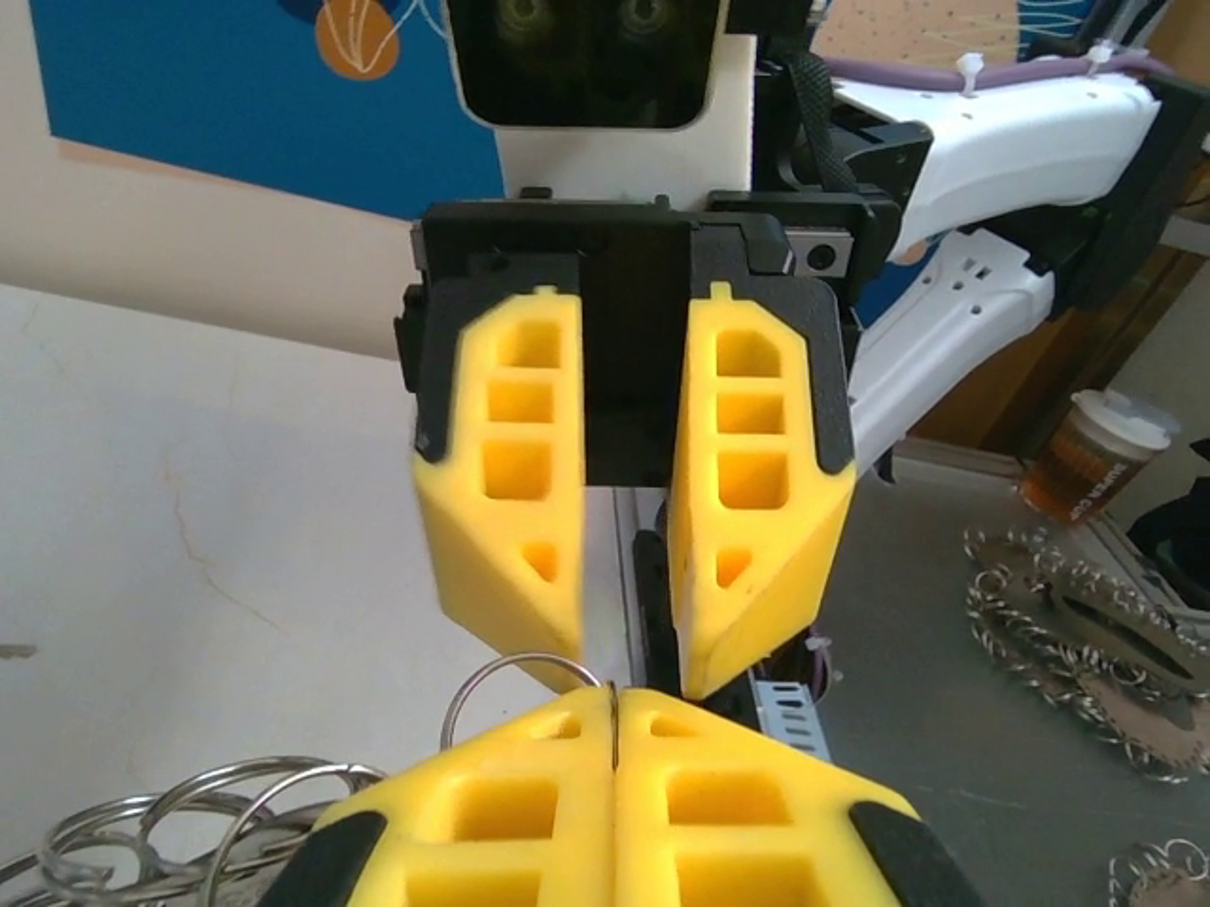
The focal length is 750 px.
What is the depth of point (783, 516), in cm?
10.8
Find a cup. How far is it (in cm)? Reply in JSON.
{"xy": [1110, 433], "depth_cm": 72.4}
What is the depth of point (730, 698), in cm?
47.9
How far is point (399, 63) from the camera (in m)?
0.573
